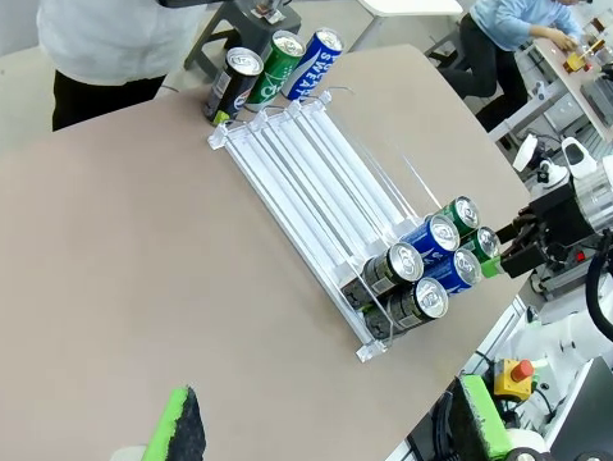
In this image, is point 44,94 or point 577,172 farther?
point 44,94

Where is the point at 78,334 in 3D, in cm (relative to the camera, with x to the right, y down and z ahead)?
(-24.6, 11.0, 44.9)

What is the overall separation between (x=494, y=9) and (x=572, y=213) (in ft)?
6.950

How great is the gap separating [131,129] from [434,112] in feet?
2.190

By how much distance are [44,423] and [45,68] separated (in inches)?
65.24

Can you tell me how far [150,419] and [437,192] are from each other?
64.4 centimetres

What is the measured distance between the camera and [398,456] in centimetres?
73.7

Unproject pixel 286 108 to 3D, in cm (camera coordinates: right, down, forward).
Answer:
(-3.2, -19.8, 73.3)

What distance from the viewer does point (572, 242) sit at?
1.767ft

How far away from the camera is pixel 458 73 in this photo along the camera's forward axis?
2.342 metres

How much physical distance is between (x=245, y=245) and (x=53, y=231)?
0.802 ft

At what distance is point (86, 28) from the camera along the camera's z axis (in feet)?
2.037

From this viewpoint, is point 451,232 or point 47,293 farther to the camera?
point 451,232

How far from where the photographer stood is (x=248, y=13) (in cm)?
161.3

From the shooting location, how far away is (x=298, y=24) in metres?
1.706

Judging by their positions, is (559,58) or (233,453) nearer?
(233,453)

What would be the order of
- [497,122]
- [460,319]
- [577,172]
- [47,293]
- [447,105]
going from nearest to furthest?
1. [47,293]
2. [577,172]
3. [460,319]
4. [447,105]
5. [497,122]

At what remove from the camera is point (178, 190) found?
588mm

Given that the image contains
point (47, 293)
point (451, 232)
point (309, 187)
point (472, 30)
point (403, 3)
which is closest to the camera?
point (47, 293)

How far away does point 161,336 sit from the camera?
496mm

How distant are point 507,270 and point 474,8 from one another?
2.251m

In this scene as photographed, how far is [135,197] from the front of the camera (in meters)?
0.552

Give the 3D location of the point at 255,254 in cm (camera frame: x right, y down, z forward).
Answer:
(-6.7, 3.1, 60.1)
